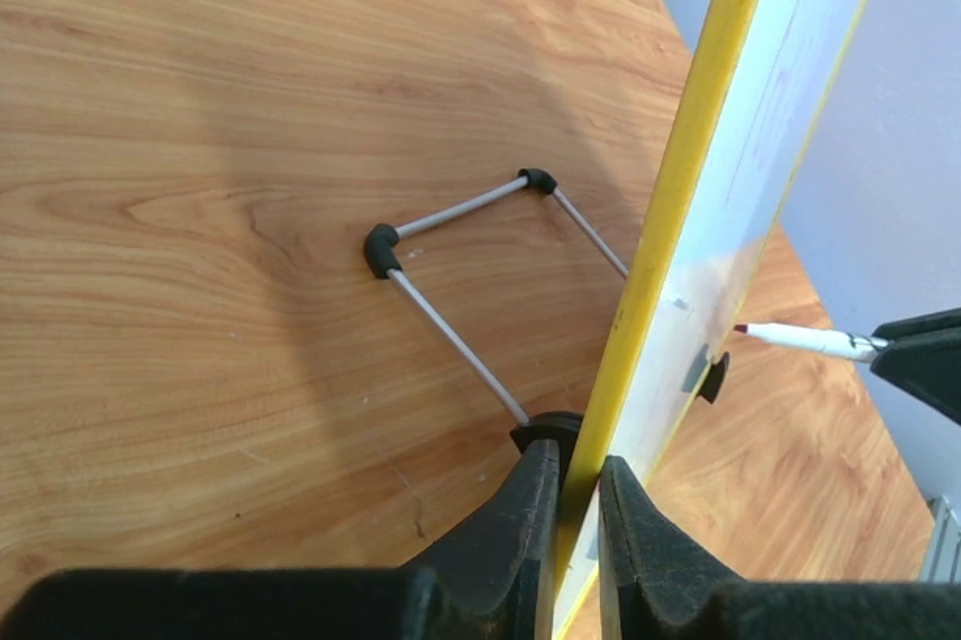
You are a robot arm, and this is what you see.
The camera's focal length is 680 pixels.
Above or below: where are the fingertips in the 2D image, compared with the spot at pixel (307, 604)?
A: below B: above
B: above
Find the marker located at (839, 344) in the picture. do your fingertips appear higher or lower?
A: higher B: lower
B: lower
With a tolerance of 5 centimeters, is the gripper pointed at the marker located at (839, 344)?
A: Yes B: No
B: No
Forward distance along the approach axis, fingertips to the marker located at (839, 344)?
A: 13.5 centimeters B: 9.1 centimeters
B: 9.1 centimeters
